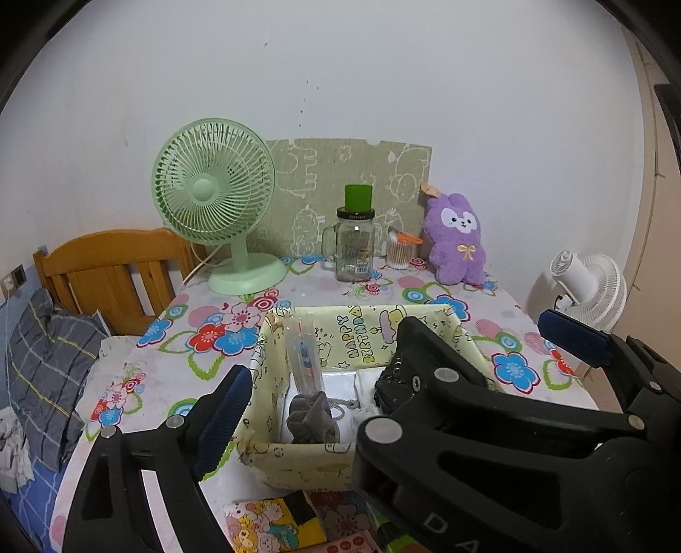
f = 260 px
Along the viewing direction, how far away is the point at (x=212, y=126)? I need it in cm. -> 28.8
The point at (x=311, y=128) is how far from the camera? I need it in cm. -> 48.1
Camera distance of the point at (x=436, y=153)? I need it in cm. -> 51.6
Is the point at (x=240, y=243) at a shallower depth than the point at (x=337, y=340)? -> no
How far into the scene is the point at (x=507, y=254), counting from the camera? I need it in cm. -> 65.3
Length of the straight line joining the point at (x=507, y=254) and the point at (x=311, y=128)? I need it in cm. -> 62.4
I'd like the distance from the camera to the point at (x=181, y=200). I need it in cm. -> 33.2
how far is it the point at (x=240, y=243) to the point at (x=436, y=153)
I need it in cm. -> 48.0
